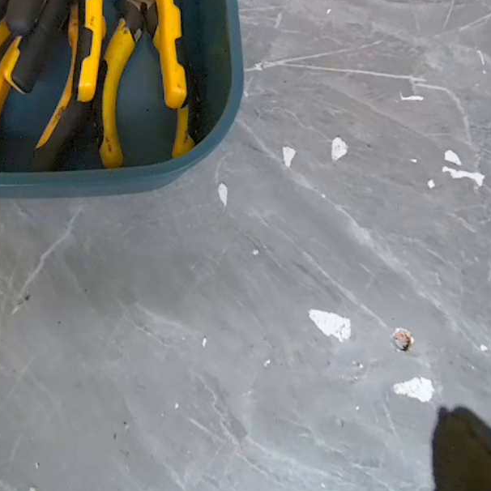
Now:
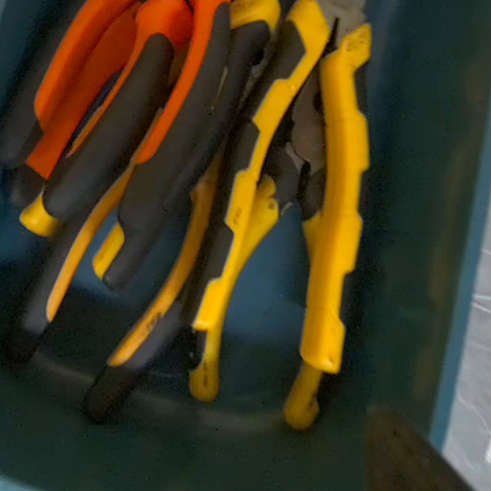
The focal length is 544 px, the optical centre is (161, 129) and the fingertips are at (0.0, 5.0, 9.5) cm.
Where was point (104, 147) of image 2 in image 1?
out of view
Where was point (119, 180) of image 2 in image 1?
[7, 13]
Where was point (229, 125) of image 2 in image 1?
out of view
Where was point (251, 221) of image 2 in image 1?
[114, 43]
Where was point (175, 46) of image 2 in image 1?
out of view
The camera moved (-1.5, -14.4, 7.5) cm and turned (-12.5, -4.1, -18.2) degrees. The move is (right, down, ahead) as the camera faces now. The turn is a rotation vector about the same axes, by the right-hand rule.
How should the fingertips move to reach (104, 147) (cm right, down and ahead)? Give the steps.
Match in image 1: out of view, so can't triangulate
Depth by eye ≈ 17.5 cm
Right of the camera = (x - centre x) * depth / focal length = (104 - 161) * 17.5 / 544 = -1.8 cm
Down from the camera = (y - centre y) * depth / focal length = (147 - 129) * 17.5 / 544 = 0.6 cm
From the fingertips = (right, down, depth) - fingertips = (-1.8, 0.6, 17.5) - (0.0, 5.0, 9.5) = (-1.8, -4.4, 8.0) cm
Between the fingers? no
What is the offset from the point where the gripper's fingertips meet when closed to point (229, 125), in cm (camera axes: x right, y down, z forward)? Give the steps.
Match in image 1: out of view, so can't triangulate
Depth by eye ≈ 19.8 cm
Right of the camera = (x - centre x) * depth / focal length = (229 - 161) * 19.8 / 544 = 2.5 cm
Down from the camera = (y - centre y) * depth / focal length = (125 - 129) * 19.8 / 544 = -0.1 cm
From the fingertips = (right, down, depth) - fingertips = (2.5, -0.1, 19.8) - (0.0, 5.0, 9.5) = (2.5, -5.1, 10.3) cm
Between the fingers? no
